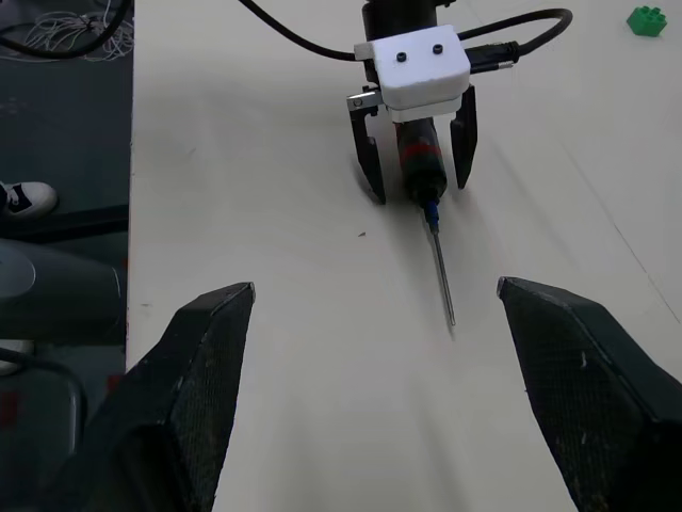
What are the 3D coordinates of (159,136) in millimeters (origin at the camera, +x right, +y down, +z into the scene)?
(-147, -102, 351)

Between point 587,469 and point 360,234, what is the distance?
0.267 meters

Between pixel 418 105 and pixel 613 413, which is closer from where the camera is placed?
pixel 613 413

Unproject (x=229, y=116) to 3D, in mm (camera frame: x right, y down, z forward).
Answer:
(-93, -125, 372)

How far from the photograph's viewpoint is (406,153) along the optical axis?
33.1 cm

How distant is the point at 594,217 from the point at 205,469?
1.352ft

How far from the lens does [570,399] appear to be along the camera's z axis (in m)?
0.073

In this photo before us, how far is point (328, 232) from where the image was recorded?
326mm

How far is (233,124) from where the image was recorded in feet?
1.207

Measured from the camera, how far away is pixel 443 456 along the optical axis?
26.0 centimetres

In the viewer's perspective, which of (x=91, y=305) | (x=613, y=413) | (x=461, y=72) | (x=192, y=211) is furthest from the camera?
(x=91, y=305)

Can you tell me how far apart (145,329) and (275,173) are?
15.7cm

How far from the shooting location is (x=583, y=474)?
69 millimetres

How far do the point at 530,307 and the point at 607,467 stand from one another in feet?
0.108

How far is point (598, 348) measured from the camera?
0.216 feet

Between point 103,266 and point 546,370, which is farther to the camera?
point 103,266

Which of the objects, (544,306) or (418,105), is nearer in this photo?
(544,306)

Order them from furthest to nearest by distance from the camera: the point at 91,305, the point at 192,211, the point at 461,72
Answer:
the point at 91,305 → the point at 192,211 → the point at 461,72

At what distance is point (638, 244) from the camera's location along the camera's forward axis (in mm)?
373

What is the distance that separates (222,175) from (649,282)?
37.0cm

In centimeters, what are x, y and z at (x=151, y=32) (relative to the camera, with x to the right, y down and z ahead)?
(-18.5, -22.9, 42.2)

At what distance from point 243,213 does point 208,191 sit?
3.5 centimetres

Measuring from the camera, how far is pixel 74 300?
43.3cm
